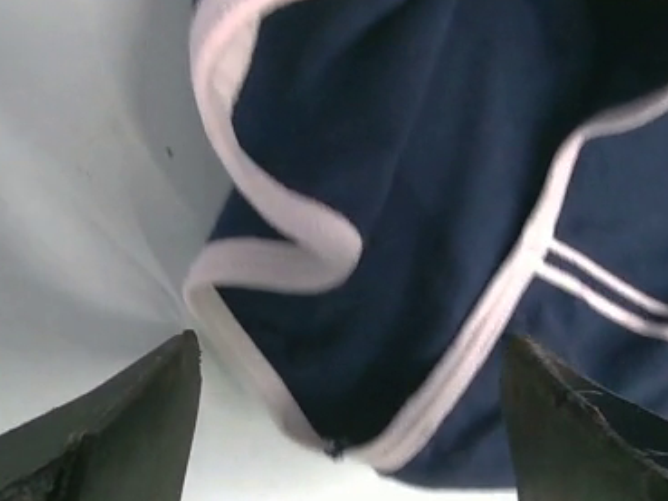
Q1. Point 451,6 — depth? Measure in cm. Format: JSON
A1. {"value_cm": 14.1}

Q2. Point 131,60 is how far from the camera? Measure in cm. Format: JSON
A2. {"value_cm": 13.4}

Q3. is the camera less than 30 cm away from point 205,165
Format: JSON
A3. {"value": true}

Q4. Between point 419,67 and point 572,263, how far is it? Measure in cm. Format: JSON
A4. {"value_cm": 6.7}

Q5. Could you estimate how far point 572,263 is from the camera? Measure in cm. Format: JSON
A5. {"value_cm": 17.3}

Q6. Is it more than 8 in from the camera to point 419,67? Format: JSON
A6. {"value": false}

